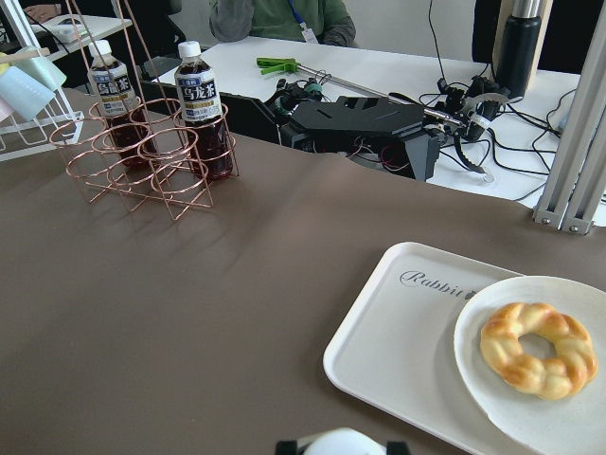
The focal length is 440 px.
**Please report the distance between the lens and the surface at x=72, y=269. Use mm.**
roughly 626 millimetres

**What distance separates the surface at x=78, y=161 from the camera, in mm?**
roughly 850 millimetres

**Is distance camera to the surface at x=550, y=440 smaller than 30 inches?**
yes

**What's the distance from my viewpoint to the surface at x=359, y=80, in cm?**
roughly 121 centimetres

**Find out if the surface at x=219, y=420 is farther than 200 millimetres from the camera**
yes

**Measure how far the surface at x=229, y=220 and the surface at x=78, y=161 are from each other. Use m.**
roughly 0.39 metres

